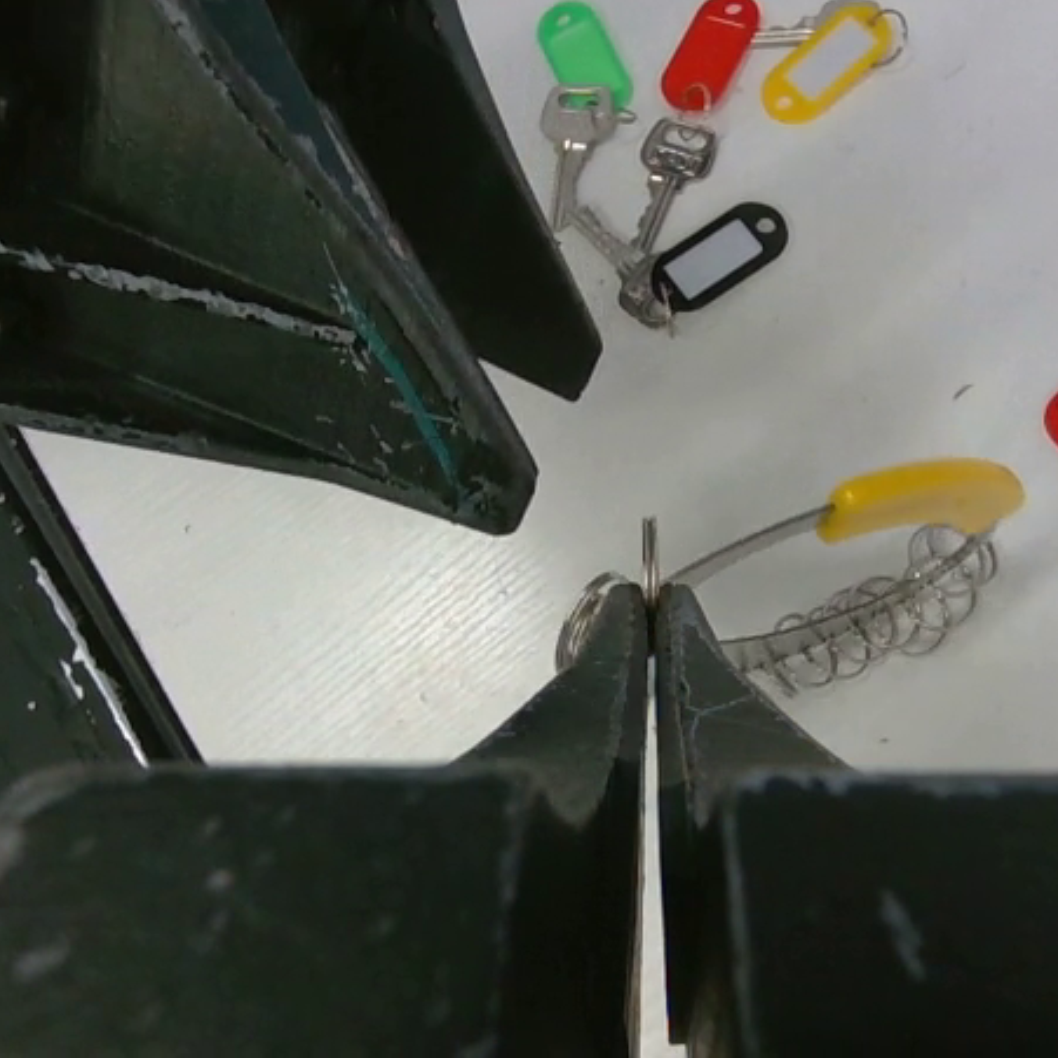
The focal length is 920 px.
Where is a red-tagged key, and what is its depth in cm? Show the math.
Location: (700, 73)
Endpoints: (682, 36), (739, 64)
Span in pixels = √((739 − 682)² + (64 − 36)²) = 64 px
Real span ≈ 2.2 cm
Distance = focal length × real span / span in pixels = 920 × 2.2 / 64 = 31.6 cm
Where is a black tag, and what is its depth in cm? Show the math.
Location: (747, 238)
Endpoints: (658, 297), (781, 216)
Span in pixels = √((781 − 658)² + (297 − 216)²) = 147 px
Real span ≈ 4.8 cm
Distance = focal length × real span / span in pixels = 920 × 4.8 / 147 = 30.0 cm
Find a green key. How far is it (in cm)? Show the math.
Location: (580, 50)
Endpoints: (554, 73), (611, 45)
Span in pixels = √((611 − 554)² + (73 − 45)²) = 64 px
Real span ≈ 2.2 cm
Distance = focal length × real span / span in pixels = 920 × 2.2 / 64 = 31.6 cm
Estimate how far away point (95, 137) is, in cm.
11.0
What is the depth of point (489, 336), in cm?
17.6
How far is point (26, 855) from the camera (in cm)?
3.3
